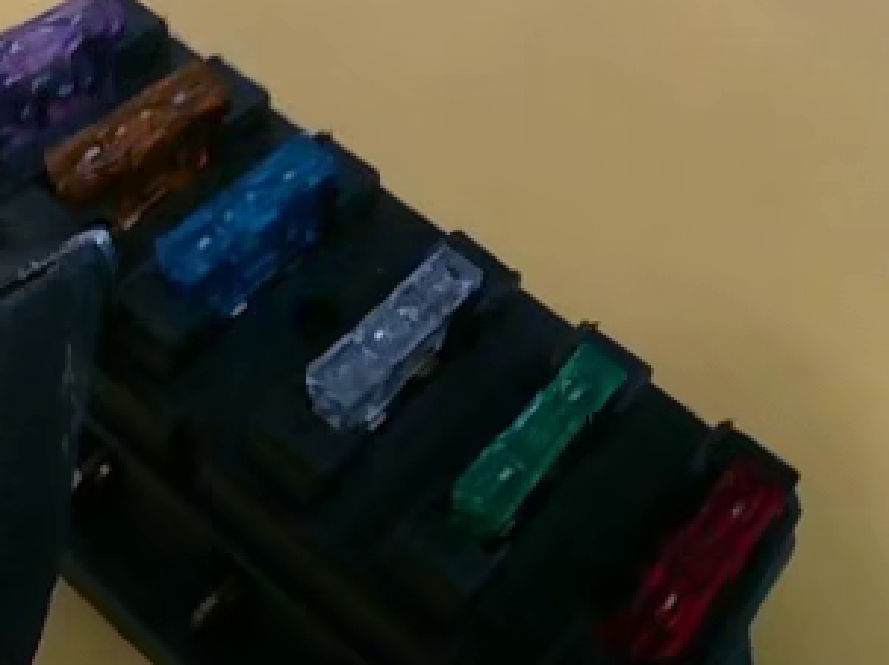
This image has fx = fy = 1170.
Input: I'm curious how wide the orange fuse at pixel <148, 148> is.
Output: Maybe 1.0 cm.
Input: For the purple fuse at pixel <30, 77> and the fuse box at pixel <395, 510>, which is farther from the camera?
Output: My answer is the purple fuse.
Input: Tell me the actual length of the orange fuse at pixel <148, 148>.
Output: About 2.0 cm.
